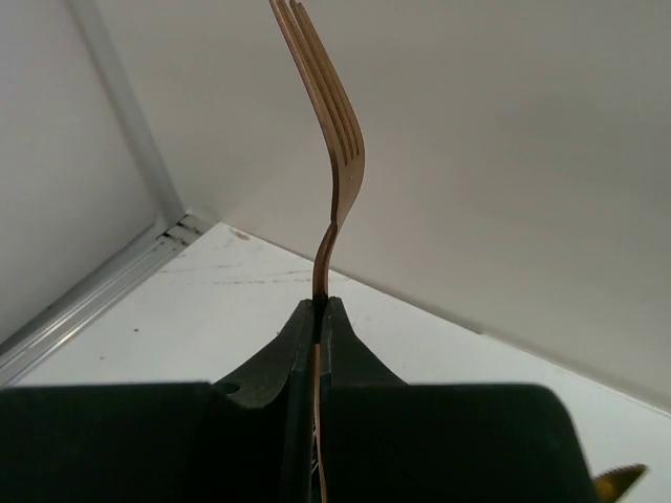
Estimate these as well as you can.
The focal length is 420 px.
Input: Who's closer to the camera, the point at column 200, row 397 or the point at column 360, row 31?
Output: the point at column 200, row 397
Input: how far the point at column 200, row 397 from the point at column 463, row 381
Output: Straight line: 445 mm.
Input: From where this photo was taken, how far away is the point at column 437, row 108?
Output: 337 mm from the camera.
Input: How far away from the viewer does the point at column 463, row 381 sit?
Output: The depth is 436 mm.
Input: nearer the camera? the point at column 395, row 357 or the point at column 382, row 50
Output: The point at column 382, row 50 is closer to the camera.
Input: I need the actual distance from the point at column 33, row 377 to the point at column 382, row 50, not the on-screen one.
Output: About 521 mm.
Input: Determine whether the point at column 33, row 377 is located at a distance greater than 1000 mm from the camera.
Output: No.
